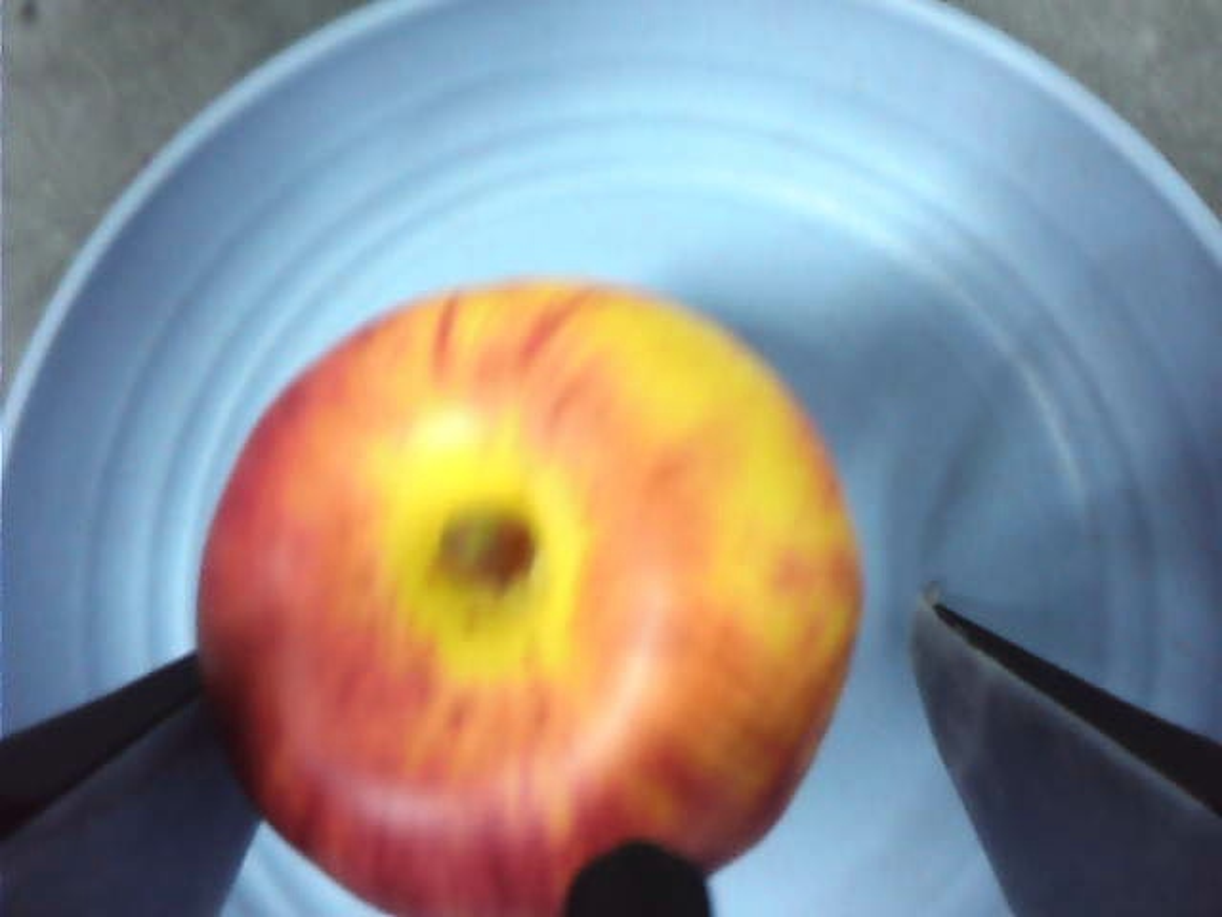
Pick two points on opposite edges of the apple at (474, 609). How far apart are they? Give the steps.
True size ≈ 6.4 cm
Edge pixels: (206, 683), (847, 508)
Size in the image = √((847 − 206)² + (683 − 508)²) = 664 px
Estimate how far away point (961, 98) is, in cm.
12.9
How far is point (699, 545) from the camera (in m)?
0.07
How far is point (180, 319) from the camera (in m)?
0.14
